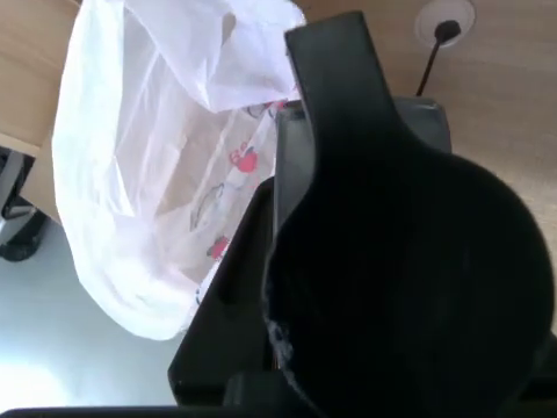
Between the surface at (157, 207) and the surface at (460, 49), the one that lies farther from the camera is the surface at (157, 207).
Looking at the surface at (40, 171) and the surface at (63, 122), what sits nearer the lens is the surface at (63, 122).
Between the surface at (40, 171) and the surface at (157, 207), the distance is 11.9 inches.
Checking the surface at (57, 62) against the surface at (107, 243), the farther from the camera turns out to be the surface at (57, 62).
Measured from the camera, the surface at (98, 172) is 13.8 inches away.
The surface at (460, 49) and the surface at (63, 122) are 14.6 inches apart.
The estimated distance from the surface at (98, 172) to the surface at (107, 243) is 2.7 inches.
